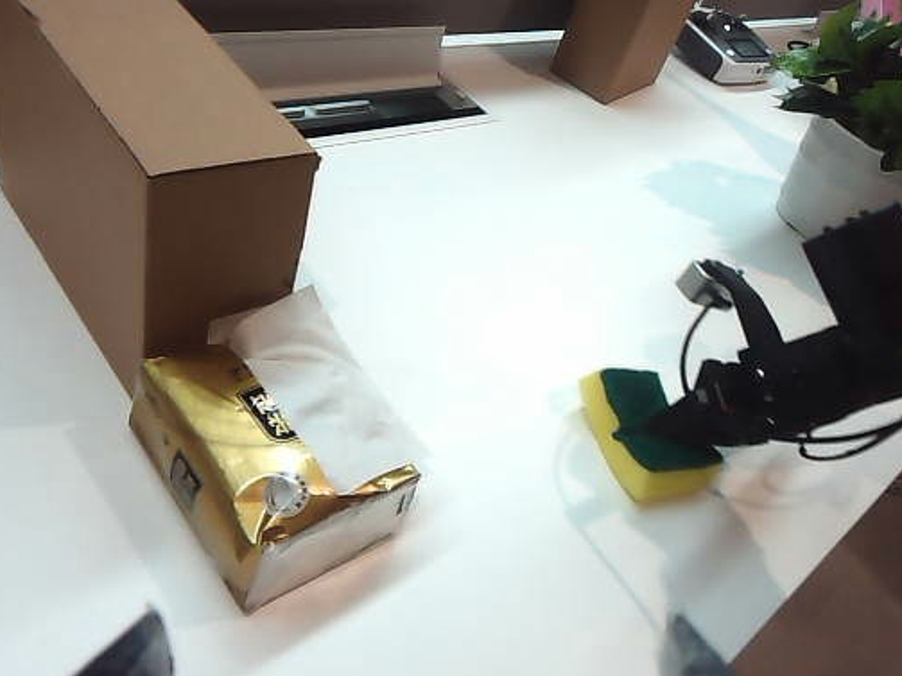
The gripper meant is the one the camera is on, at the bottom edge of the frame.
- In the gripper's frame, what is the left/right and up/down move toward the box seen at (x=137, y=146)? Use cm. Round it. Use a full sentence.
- In gripper coordinates, pointing the fingers straight at the box seen at (x=137, y=146) calls for a shift of 16 cm left and 4 cm down.
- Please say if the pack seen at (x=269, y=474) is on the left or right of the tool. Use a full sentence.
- Horizontally, the pack seen at (x=269, y=474) is offset from the gripper to the left.
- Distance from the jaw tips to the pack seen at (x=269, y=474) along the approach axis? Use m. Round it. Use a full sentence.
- The gripper's remaining advance to be level with the pack seen at (x=269, y=474) is 0.25 m.
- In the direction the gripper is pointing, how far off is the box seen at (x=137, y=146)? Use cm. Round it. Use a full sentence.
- Depth-wise, along the approach, the box seen at (x=137, y=146) lies in front of the fingers by 31 cm.
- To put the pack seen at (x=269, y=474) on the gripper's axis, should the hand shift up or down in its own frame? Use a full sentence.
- To aim directly at the pack seen at (x=269, y=474), the end effector must shift, in its own frame, down.
